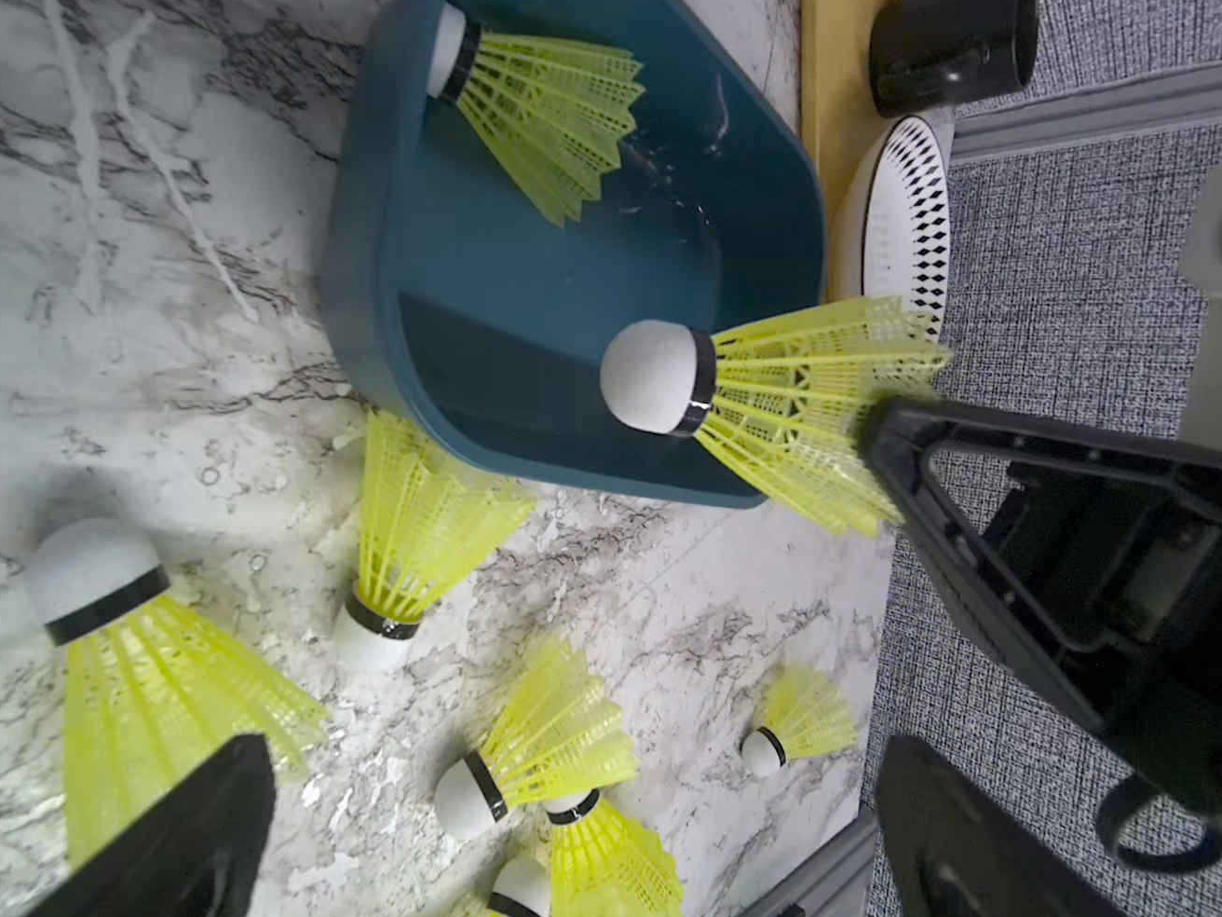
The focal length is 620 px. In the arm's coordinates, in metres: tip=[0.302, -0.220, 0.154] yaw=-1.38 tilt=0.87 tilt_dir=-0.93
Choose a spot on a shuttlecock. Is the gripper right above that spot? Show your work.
Shuttlecock: at (541, 94)
Spot straight below the gripper: (226, 545)
Offset right in the image ≈ 0.092 m
Offset up in the image ≈ 0.133 m
Image right, in the arm's axes = (cos(yaw), sin(yaw)) = (cos(-1.38), sin(-1.38)) = (0.190, -0.982)
Image up, in the arm's axes = (-sin(yaw), cos(yaw)) = (0.982, 0.190)
Move = offset right × image right + offset up × image up = 0.092 × (0.190, -0.982) + 0.133 × (0.982, 0.190) = (0.148, -0.065) m
Goal = tip + move = (0.302, -0.220) + (0.148, -0.065) = (0.450, -0.285) m
Length of the move = √(0.148² + (-0.065)²) = 0.162 m
Lined up (within 0.02 m)? 0.162 ≥ 0.02, so no
